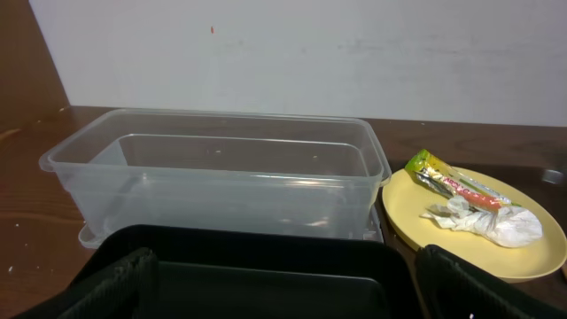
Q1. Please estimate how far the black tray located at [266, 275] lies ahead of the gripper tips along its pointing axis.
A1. 12.7 cm.

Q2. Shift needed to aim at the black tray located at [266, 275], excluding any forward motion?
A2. Left 1.8 cm / down 14.7 cm.

